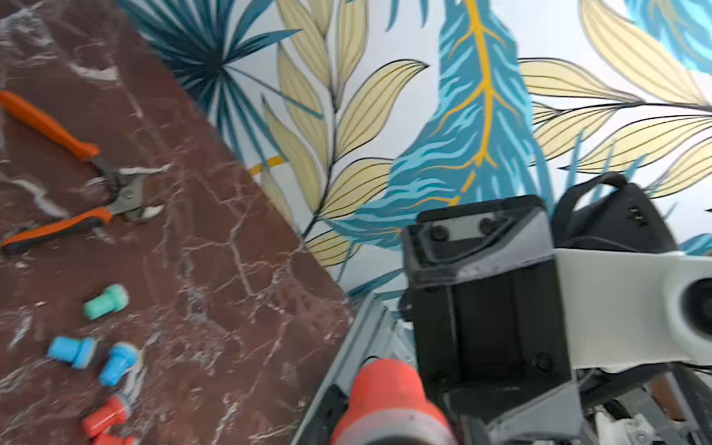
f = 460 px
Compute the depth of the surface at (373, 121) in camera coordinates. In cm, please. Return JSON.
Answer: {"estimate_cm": 75.7}
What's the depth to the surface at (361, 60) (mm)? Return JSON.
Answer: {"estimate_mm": 722}
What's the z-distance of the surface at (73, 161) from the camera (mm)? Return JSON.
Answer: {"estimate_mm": 578}
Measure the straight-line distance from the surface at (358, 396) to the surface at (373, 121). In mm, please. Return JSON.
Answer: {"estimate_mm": 687}
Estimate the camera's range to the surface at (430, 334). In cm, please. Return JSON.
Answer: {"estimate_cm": 21.6}
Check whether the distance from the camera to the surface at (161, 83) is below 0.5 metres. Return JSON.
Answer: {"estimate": false}
